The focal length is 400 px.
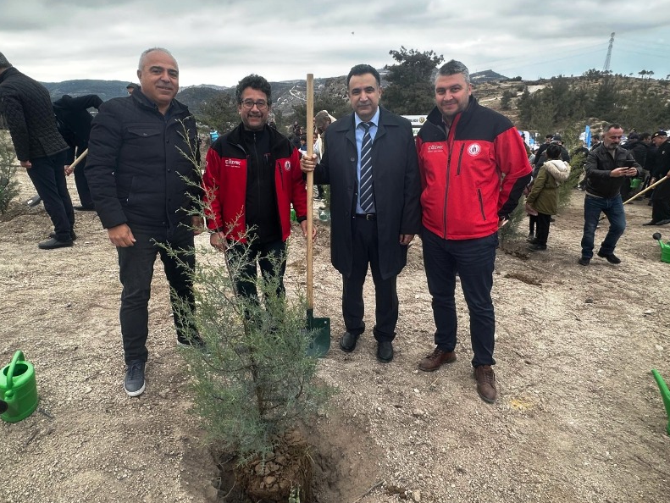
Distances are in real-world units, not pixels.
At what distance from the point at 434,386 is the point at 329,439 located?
3.15 feet

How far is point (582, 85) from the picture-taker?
1574 inches

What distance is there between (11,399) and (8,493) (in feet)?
1.83

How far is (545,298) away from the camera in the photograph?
4859 mm

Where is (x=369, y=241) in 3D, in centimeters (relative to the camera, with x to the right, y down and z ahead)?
(27, -8, 311)

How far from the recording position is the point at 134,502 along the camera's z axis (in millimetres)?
2017

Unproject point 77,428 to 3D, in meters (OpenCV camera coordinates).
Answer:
(-1.64, 1.12, 2.47)

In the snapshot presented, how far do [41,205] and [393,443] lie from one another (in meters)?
7.73

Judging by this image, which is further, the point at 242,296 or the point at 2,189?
the point at 2,189

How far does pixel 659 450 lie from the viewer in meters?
2.60

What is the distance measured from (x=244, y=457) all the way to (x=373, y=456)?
2.66 ft

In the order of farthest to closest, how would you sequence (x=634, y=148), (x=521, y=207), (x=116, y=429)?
(x=634, y=148) > (x=521, y=207) > (x=116, y=429)

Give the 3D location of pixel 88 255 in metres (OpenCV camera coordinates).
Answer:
(-3.37, 0.05, 5.28)

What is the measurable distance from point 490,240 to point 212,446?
2312mm

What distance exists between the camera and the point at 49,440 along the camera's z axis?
235cm

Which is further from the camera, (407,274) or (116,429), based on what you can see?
(407,274)

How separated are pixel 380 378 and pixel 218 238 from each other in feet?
5.50

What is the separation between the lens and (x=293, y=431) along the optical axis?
2.35 metres

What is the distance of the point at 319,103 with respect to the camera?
109 feet

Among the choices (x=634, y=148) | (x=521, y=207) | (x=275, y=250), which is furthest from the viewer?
(x=634, y=148)

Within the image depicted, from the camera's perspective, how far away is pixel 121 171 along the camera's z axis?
8.35 ft

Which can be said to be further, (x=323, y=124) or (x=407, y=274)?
(x=323, y=124)

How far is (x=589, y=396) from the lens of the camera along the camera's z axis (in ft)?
10.2
